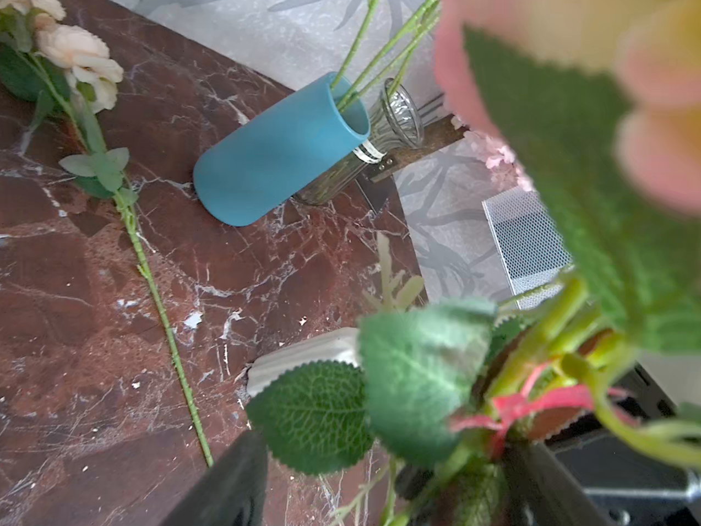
[request] Is the spot at pixel (58, 61) or is the spot at pixel (229, 287) the farther one from the camera?
Options: the spot at pixel (58, 61) | the spot at pixel (229, 287)
[reply] the spot at pixel (229, 287)
[request] Can you tell me which is farther away, the spot at pixel (42, 210) or the spot at pixel (496, 466)?
Options: the spot at pixel (496, 466) | the spot at pixel (42, 210)
[reply] the spot at pixel (42, 210)
[request] Find the distance between the spot at pixel (308, 110) and the camera.
Options: 829 mm | 362 mm | 548 mm
[reply] 362 mm
